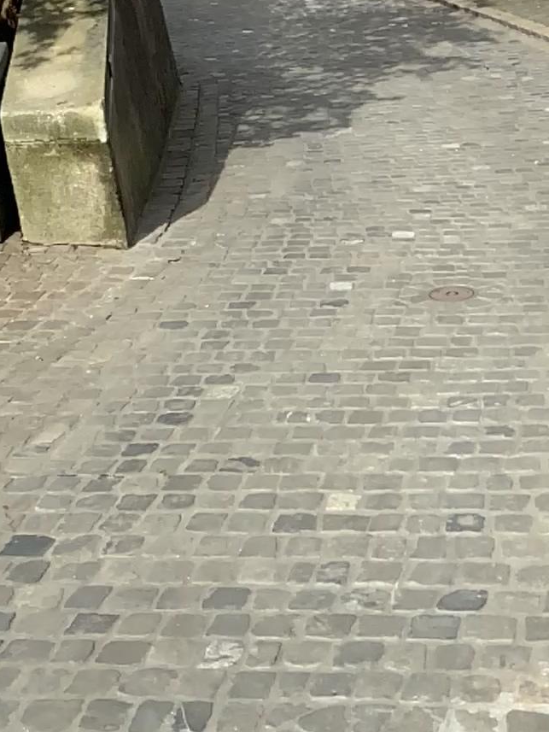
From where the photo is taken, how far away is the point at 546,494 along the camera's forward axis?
10.6ft

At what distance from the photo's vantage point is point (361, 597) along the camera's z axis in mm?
2908

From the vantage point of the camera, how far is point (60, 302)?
490 centimetres

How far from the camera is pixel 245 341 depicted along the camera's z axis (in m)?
4.42

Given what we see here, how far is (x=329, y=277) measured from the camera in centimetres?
495

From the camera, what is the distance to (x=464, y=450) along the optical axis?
11.5 feet

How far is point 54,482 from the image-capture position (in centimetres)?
357
